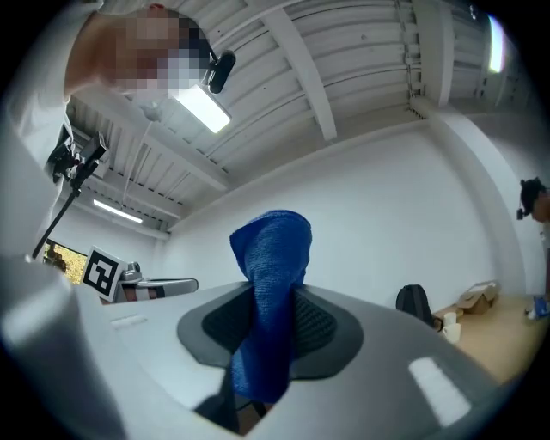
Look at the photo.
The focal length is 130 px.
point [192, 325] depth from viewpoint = 1.8 in.
